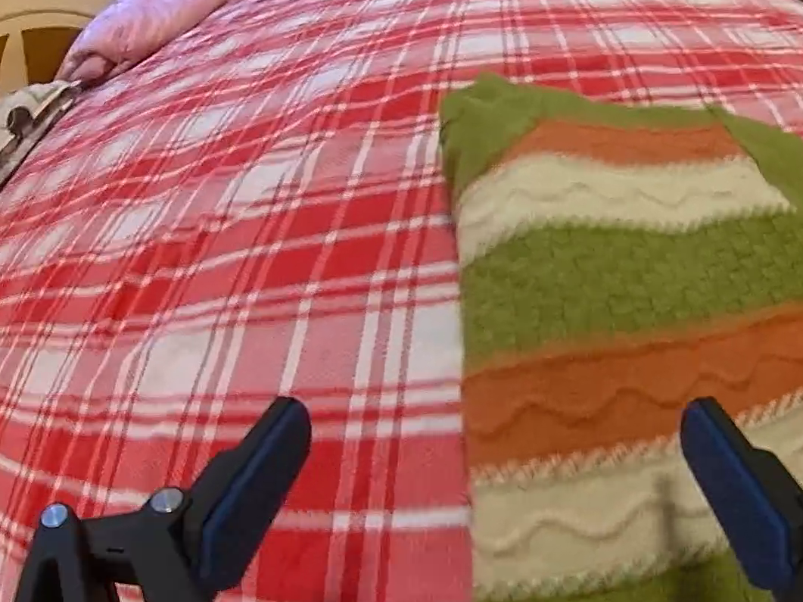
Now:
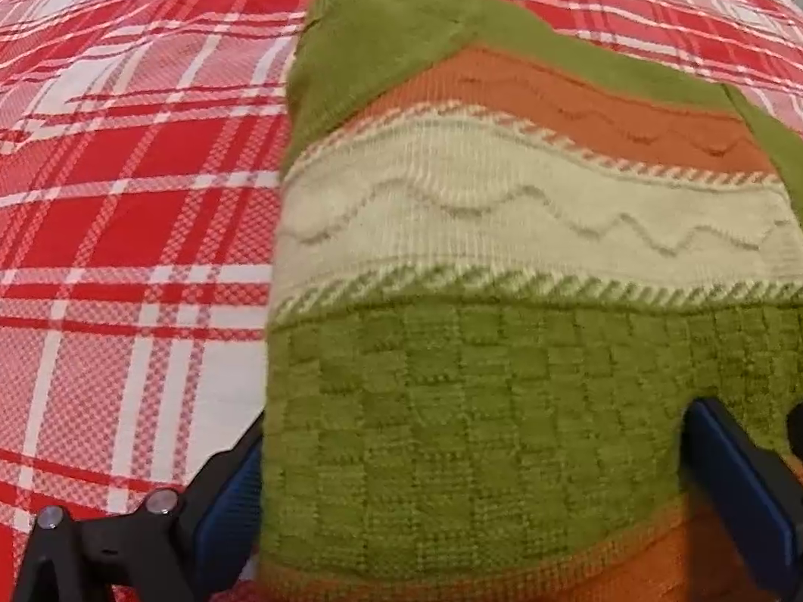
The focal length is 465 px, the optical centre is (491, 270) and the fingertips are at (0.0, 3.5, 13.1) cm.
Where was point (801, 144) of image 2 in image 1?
[787, 132]
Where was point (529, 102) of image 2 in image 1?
[579, 144]
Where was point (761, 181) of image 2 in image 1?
[734, 159]
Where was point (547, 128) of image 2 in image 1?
[590, 156]
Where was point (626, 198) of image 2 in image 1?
[640, 182]
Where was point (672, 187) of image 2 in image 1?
[671, 173]
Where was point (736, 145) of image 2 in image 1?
[714, 143]
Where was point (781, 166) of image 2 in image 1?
[751, 148]
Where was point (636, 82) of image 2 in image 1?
[644, 121]
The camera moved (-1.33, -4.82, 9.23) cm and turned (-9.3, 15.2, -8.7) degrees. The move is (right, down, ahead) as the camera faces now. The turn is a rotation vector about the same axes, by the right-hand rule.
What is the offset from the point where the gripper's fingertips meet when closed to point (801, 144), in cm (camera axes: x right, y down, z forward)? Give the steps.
In image 1: (787, 132)
Lens distortion: significant, but it mostly cancels in the depth
Without the rotation = (787, 132) rotated by (9.3, -15.2, 8.7) degrees = (667, 104)
Shift in x = 667 - 801 = -134 px
Pixels from centre = 667 - 491 = 176 px
Depth = (focal length * move right - pixels from centre * move ahead) / shift = (465 * (-1.33) - 176 * 9.23) / (-134) = (-618.45 - 1624.48) / (-134) = -2242.93 / (-134) = 16.7 cm
Right of the camera ~ 13.8 cm
Down from the camera ~ -5.6 cm
Offset = (right, down, depth) - fingertips = (13.8, -5.6, 16.7) - (0.0, 3.5, 13.1) = (13.8, -9.1, 3.6) cm
Between the fingers? no
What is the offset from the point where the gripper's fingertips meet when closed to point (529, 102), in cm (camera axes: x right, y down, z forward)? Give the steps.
In image 1: (579, 144)
Lens distortion: too large to triangulate
Depth by eye ~ 11.7 cm
Right of the camera ~ 1.0 cm
Down from the camera ~ -4.4 cm
Offset = (right, down, depth) - fingertips = (1.0, -4.4, 11.7) - (0.0, 3.5, 13.1) = (1.0, -7.9, -1.4) cm
Between the fingers? no
